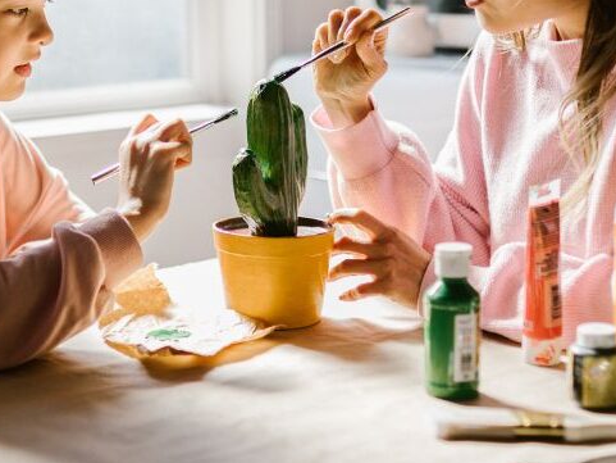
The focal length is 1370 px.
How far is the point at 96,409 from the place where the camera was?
1091 mm

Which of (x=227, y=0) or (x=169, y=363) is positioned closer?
(x=169, y=363)

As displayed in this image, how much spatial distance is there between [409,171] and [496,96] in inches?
5.1

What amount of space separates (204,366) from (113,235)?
0.15 metres

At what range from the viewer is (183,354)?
4.01ft

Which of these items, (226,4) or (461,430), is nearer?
(461,430)

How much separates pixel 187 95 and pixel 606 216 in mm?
1797

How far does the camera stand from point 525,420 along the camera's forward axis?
1033 millimetres

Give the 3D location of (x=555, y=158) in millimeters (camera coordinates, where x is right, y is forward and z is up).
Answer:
(258, 1435, 76)

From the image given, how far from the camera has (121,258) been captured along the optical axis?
49.2 inches

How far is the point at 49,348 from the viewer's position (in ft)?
4.00

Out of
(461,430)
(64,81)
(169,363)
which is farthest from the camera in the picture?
(64,81)

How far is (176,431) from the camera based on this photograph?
104 centimetres

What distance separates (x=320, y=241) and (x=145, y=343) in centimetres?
20

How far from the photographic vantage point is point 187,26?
299 cm

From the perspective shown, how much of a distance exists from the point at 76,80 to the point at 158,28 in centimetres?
24

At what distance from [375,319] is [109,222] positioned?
28 centimetres

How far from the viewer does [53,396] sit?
1.12 metres

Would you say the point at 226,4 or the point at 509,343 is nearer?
the point at 509,343

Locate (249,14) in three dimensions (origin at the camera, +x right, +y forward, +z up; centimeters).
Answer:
(-13, 293, 46)

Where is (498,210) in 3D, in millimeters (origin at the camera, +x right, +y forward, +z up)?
(209, 1502, 22)

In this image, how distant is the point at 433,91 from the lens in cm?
259

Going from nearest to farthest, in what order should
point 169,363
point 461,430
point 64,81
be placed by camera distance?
point 461,430 < point 169,363 < point 64,81
